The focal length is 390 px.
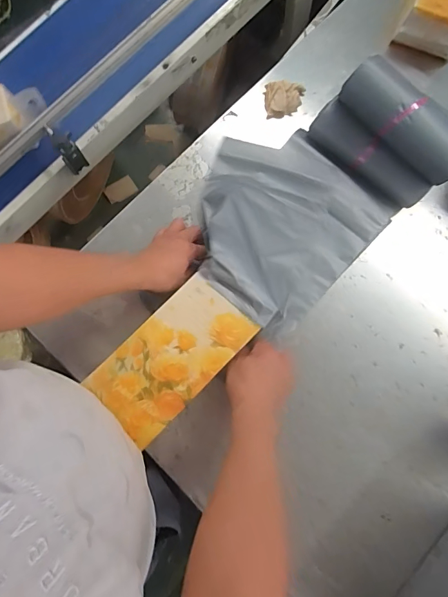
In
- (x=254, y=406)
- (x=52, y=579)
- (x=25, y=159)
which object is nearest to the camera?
(x=52, y=579)

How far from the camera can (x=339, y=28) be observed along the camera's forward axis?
2.501 ft

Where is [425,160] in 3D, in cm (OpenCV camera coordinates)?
(33.7, -23.5, 66.2)

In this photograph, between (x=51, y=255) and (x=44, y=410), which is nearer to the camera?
(x=44, y=410)

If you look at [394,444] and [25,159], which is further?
[25,159]

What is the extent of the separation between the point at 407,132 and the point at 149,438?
629 mm

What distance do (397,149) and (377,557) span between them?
64.7 centimetres

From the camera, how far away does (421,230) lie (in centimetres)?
75.5

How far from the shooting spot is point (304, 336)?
694mm

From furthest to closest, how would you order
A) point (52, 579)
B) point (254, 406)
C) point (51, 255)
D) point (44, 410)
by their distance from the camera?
point (254, 406)
point (51, 255)
point (44, 410)
point (52, 579)

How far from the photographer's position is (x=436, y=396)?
2.325ft

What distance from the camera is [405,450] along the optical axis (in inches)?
27.21

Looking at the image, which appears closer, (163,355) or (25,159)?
(163,355)

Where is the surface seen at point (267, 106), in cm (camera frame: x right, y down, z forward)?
(8.6, -39.1, 75.7)

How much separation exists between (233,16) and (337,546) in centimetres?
113.3

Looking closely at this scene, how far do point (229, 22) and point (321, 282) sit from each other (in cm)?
73.3

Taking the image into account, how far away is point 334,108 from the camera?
2.248 feet

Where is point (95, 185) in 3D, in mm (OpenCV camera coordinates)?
(-490, -431, 1388)

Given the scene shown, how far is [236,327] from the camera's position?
584mm

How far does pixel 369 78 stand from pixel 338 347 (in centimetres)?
45.6

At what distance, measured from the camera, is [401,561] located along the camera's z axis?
2.164 ft

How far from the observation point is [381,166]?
0.706m

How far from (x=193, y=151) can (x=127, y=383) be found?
44.6 cm
